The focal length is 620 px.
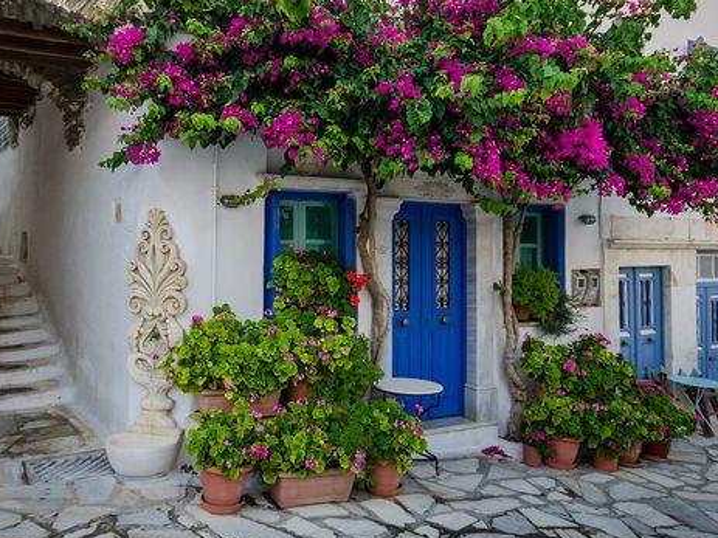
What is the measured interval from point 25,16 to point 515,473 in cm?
583

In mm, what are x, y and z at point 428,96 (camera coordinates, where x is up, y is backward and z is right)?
(1307, -4653, 525)

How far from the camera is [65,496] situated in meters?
4.41

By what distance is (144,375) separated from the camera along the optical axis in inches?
195

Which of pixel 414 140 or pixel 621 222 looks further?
pixel 621 222

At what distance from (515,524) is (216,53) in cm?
409

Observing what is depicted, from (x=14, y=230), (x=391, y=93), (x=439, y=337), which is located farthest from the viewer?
(x=14, y=230)

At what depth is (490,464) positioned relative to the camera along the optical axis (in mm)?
6056

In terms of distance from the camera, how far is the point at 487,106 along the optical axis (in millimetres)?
4576

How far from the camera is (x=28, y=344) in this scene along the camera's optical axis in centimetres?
721

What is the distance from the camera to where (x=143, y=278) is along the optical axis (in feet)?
16.3

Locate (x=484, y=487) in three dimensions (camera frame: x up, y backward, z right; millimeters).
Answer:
(-1833, -5388, 1046)

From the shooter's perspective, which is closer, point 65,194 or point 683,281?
point 65,194

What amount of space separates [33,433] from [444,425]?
397 cm

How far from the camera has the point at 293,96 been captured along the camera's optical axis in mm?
4755

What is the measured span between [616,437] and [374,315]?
2525 mm

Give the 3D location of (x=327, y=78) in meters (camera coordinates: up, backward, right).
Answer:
(1.50, -4.77, -0.25)

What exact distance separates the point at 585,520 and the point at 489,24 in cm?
373

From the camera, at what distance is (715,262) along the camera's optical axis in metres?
9.66

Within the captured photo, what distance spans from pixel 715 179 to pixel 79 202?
262 inches

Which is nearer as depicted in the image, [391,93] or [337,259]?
[391,93]

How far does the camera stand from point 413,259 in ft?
21.6

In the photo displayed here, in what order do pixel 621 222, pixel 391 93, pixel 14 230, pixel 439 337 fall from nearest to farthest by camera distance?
pixel 391 93 → pixel 439 337 → pixel 621 222 → pixel 14 230
